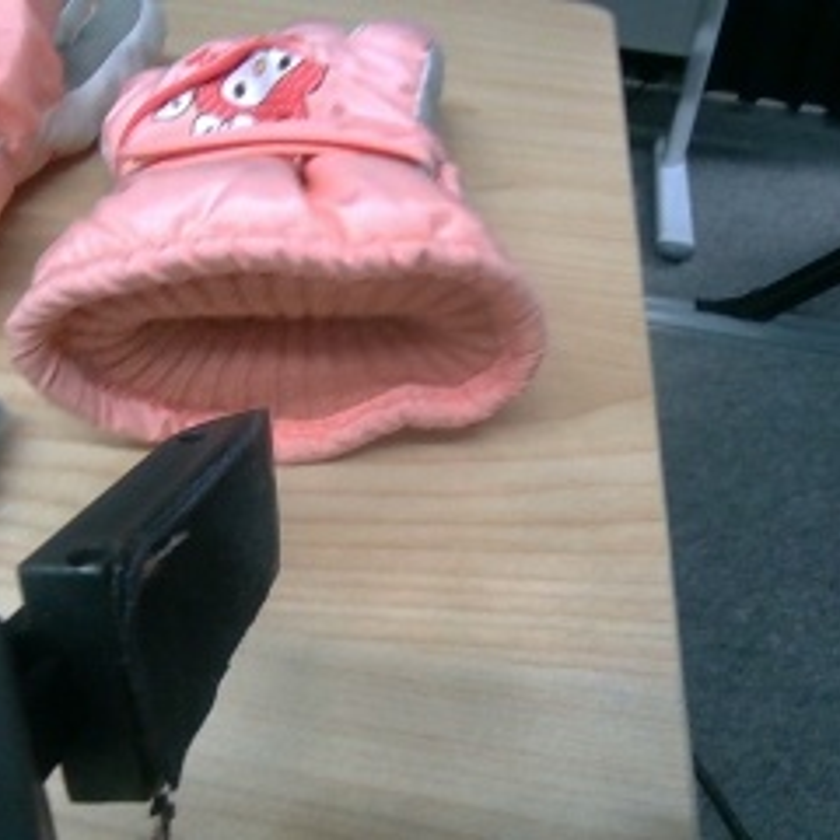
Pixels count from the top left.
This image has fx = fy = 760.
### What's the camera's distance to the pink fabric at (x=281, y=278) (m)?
About 0.132 meters

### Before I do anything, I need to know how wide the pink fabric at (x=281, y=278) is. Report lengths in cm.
About 8.1 centimeters

